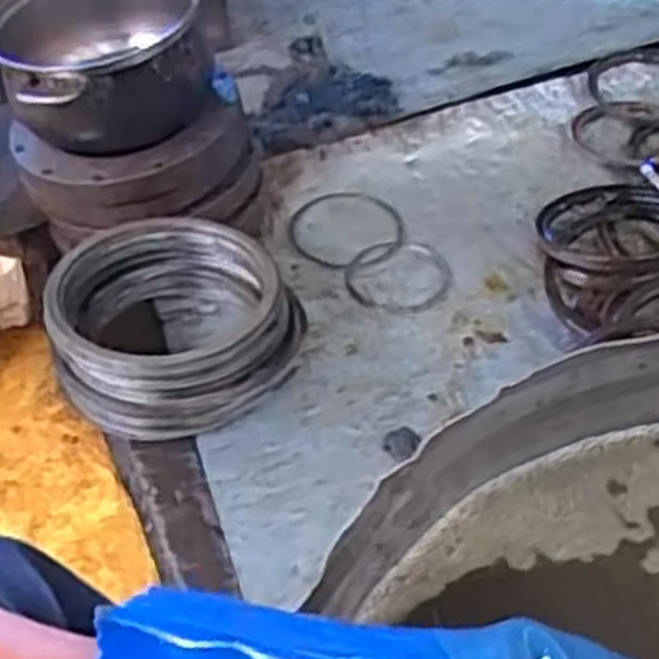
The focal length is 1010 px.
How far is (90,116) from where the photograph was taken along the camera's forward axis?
0.99m

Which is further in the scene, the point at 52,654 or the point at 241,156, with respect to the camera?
the point at 241,156

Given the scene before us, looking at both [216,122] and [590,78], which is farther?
[590,78]

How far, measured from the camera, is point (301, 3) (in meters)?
1.61

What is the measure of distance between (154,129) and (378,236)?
28.6 cm

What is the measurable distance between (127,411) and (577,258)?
489 millimetres

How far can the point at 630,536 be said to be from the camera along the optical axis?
54.7 centimetres

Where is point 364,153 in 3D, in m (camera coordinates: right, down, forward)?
(0.043, -0.217, 1.232)

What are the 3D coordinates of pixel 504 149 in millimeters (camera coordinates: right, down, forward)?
(221, -228, 1253)

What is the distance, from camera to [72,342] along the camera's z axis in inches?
35.73

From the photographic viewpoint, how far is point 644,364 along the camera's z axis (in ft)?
1.80

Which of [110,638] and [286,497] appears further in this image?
[286,497]

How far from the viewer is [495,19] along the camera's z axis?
1.58 meters

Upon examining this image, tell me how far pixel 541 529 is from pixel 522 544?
14 mm

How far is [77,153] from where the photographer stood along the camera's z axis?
1.03 metres

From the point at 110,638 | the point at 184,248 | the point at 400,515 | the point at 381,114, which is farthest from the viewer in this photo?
the point at 381,114

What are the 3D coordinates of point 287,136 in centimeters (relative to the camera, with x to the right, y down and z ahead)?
(-5.2, -24.2, 125.8)

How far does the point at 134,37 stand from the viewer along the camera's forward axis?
113.7 centimetres

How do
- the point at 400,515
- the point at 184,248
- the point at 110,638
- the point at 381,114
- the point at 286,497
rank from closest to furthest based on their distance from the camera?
the point at 110,638, the point at 400,515, the point at 286,497, the point at 184,248, the point at 381,114

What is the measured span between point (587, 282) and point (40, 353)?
576mm

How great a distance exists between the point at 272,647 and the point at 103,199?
754mm

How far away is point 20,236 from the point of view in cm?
119.5

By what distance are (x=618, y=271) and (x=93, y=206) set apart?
546mm
